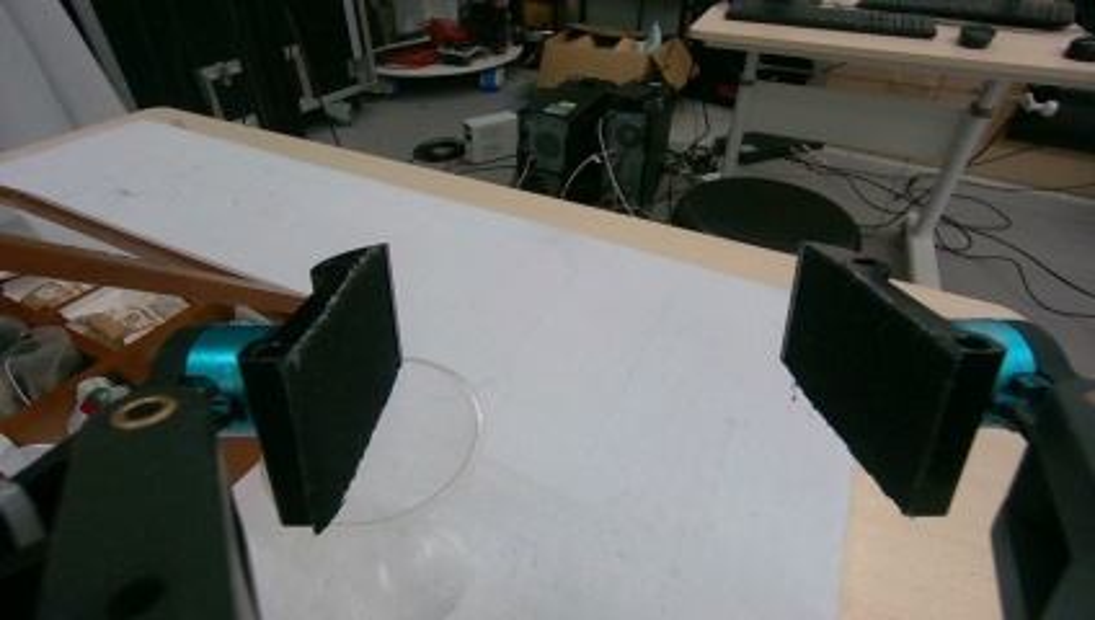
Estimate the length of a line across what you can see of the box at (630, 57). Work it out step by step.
True size ≈ 70.6 cm
Edge pixels: (544, 56), (691, 59)
Apparent size = √((691 − 544)² + (59 − 56)²) = 147 px
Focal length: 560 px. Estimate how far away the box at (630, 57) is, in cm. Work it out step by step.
Depth = focal length × true size / apparent size = 560 × 70.6 / 147 = 269.0 cm
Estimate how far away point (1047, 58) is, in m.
1.081
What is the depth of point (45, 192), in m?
0.515
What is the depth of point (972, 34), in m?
1.133
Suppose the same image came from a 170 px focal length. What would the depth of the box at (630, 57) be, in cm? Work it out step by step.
Depth = focal length × true size / apparent size = 170 × 70.6 / 147 = 81.6 cm
